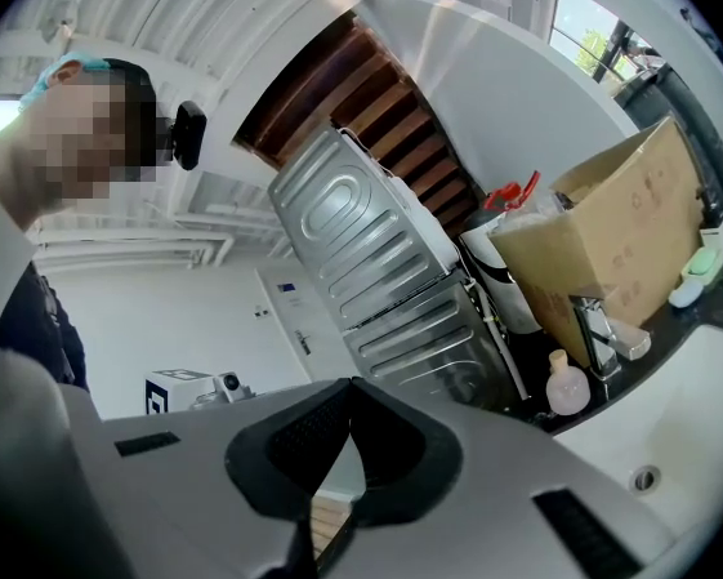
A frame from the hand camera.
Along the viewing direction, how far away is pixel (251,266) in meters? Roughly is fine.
2.30 meters
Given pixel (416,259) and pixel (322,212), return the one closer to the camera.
pixel (416,259)
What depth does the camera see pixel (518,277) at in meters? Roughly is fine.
0.61 meters
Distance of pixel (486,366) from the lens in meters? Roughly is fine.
0.56 meters
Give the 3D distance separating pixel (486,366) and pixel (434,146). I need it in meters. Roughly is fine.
1.76 meters
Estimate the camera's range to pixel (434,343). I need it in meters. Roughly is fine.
0.62 meters
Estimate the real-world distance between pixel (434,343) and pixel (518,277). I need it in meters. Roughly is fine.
0.40 meters
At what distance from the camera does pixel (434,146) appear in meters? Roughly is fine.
1.42 meters
